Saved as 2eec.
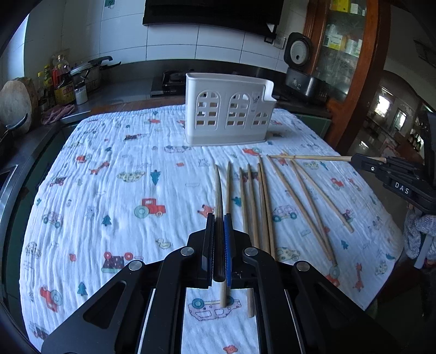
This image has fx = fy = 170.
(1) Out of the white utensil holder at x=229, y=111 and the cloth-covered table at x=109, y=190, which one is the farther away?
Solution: the white utensil holder
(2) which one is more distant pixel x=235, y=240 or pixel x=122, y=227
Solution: pixel x=122, y=227
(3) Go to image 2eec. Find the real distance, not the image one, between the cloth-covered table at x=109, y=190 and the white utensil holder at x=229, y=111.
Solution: 10.3 in
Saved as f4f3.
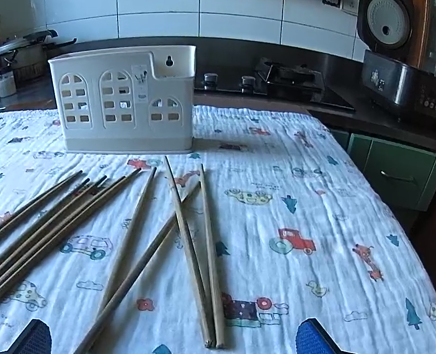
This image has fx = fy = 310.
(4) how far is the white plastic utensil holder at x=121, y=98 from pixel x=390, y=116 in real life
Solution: 34.9 in
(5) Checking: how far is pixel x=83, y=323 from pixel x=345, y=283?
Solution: 8.4 in
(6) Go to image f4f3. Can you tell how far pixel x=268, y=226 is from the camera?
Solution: 11.5 in
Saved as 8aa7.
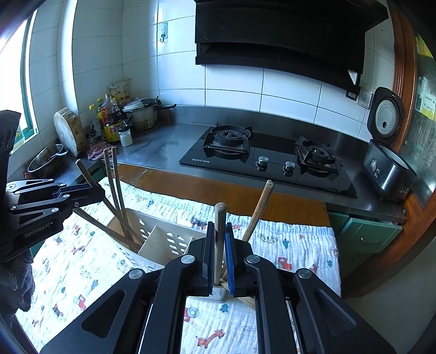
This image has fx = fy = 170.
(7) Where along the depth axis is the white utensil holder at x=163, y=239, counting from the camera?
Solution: 10.2 in
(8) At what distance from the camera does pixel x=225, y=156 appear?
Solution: 27.4 in
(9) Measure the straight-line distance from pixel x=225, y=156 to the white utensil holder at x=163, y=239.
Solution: 19.7 in
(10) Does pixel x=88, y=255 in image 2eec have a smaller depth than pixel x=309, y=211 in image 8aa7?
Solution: yes
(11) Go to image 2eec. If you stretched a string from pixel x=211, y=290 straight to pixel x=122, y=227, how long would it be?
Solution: 5.5 in
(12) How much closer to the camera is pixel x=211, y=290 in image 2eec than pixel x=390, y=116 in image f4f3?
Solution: 29.3 in
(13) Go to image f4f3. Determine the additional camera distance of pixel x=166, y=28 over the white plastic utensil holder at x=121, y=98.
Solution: 30.4 in
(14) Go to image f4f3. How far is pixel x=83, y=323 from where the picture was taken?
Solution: 7.0 in
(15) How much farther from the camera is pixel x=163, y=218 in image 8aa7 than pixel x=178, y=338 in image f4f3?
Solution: 9.2 in
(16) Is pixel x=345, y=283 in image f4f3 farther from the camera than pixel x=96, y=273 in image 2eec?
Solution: yes
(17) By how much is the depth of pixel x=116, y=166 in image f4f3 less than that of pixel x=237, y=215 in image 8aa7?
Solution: 2.4 in
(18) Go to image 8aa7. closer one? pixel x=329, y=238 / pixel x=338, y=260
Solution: pixel x=338, y=260
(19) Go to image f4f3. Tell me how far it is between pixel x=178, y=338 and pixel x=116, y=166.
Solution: 9.8 in
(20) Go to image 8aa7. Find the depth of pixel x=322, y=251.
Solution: 13.0 in
